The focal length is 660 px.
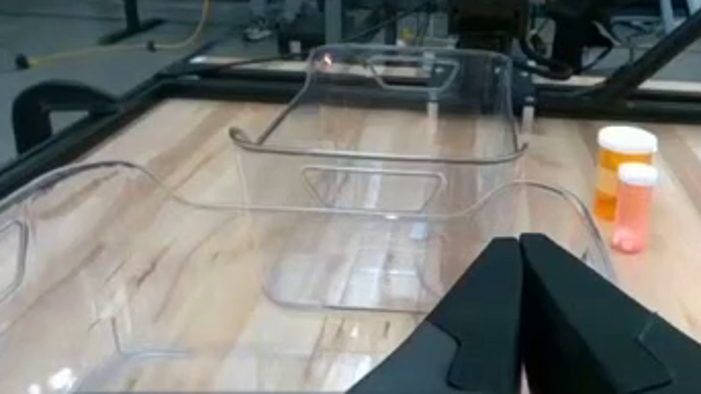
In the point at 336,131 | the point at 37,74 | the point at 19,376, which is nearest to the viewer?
the point at 19,376

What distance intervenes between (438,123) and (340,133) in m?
0.105

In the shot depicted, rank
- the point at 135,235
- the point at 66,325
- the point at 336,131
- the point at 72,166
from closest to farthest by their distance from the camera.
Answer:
the point at 66,325, the point at 135,235, the point at 72,166, the point at 336,131

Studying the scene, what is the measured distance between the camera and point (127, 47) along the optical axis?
3.917 metres

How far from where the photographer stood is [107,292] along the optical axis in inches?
16.92

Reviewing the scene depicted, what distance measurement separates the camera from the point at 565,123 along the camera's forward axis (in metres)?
0.703

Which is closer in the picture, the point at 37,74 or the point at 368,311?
the point at 368,311

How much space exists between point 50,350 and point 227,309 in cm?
9.2

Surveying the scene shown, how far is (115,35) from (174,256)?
391.0 cm

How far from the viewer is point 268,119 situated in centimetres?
71.7

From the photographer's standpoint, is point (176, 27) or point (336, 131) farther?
point (176, 27)

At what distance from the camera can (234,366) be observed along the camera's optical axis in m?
0.365

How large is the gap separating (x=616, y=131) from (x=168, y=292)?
0.347m

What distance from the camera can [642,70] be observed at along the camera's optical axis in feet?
2.294

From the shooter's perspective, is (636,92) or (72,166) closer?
(72,166)

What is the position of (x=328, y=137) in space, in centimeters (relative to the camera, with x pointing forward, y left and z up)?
(60.8, 1.8, 5.4)

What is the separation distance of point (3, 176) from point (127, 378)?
0.878ft

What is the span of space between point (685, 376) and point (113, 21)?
4.718 metres

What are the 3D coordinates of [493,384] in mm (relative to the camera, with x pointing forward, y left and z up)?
(60, -13, -17)

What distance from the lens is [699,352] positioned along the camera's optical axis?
0.062 meters

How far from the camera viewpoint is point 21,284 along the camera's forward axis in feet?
1.447

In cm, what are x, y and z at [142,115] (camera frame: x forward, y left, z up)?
(72.2, 21.2, 8.7)

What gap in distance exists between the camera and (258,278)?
442 mm
